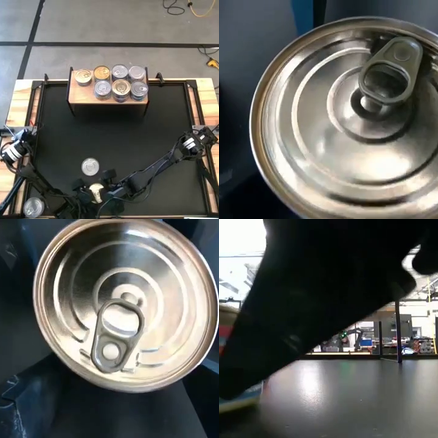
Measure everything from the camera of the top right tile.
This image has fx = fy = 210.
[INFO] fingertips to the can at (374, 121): 3.4 cm
